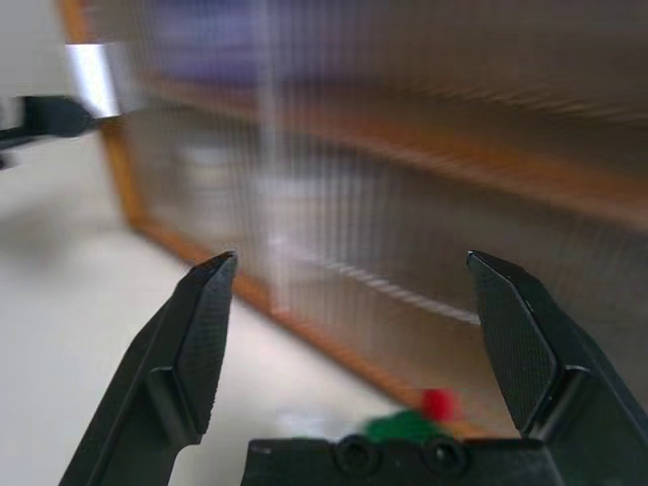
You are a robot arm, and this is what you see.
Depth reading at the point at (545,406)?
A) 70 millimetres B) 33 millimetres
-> A
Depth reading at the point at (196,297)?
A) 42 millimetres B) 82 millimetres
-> B
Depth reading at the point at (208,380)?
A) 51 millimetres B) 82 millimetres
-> B
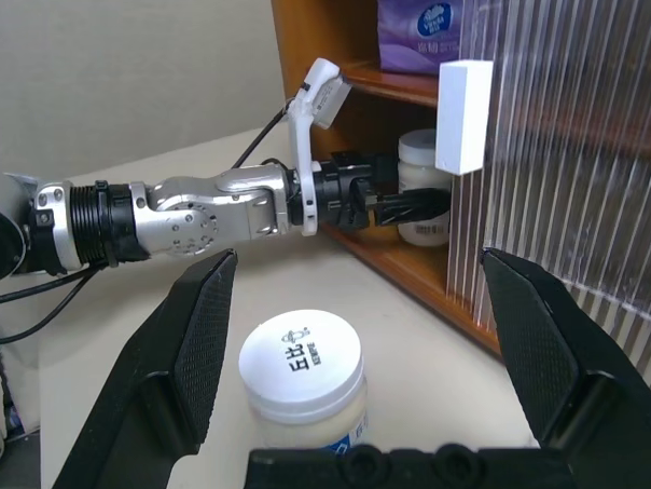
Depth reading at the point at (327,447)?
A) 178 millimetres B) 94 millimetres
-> A
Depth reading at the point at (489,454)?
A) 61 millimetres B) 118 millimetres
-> A
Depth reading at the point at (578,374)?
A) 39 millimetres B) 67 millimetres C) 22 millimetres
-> B
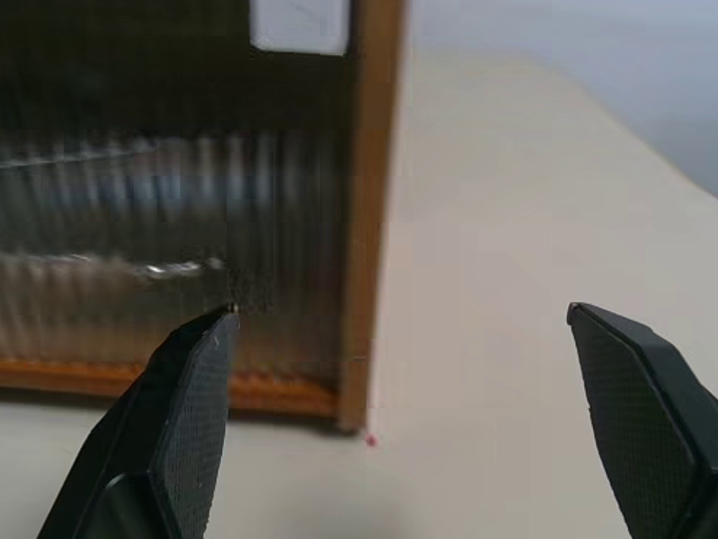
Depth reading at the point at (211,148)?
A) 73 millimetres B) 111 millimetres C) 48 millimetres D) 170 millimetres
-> D
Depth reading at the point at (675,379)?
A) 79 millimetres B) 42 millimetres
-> A
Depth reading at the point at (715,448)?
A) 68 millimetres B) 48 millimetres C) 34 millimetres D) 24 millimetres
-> A
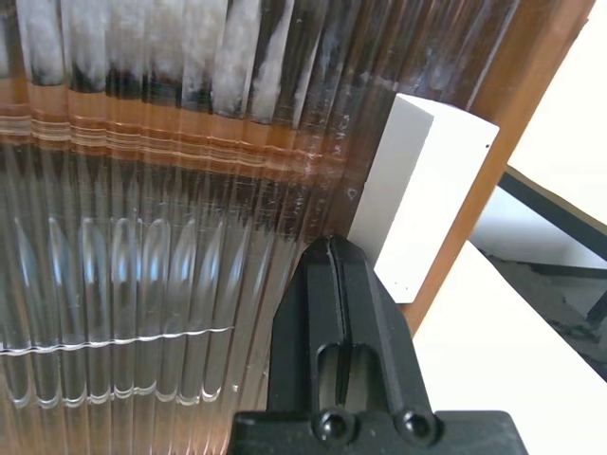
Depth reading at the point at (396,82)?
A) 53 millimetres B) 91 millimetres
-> B
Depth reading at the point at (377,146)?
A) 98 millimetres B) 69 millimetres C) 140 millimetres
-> A
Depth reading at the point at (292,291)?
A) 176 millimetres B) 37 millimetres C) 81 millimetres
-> C
